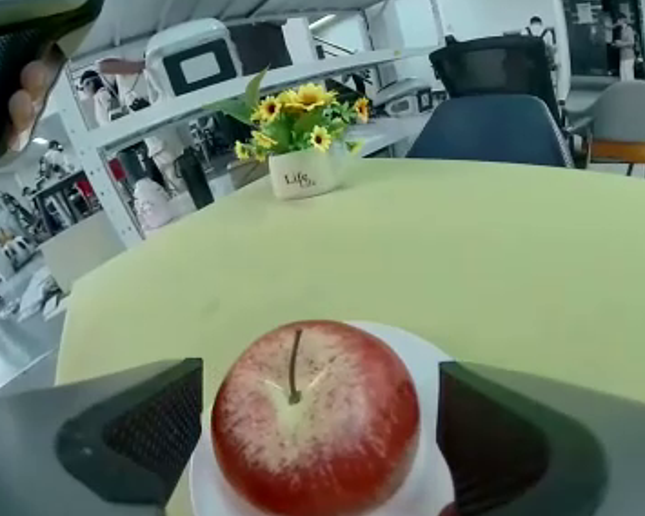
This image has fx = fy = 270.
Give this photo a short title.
Gripper Reaching for an Apple
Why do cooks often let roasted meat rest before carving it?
Resting helps the meat hold on to more of its juices when it is cut.
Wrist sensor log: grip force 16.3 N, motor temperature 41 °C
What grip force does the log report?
The log reports a grip force of 16.3 N.
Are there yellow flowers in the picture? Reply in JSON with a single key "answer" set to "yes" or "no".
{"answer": "yes"}
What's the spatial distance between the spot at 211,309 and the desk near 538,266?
My estimate is 30.2 cm.
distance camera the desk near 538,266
19.5 cm or so.
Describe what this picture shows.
A red apple on a white plate sits between two gripper fingers at a pale green table, with a pot of yellow flowers and a busy workspace behind it.
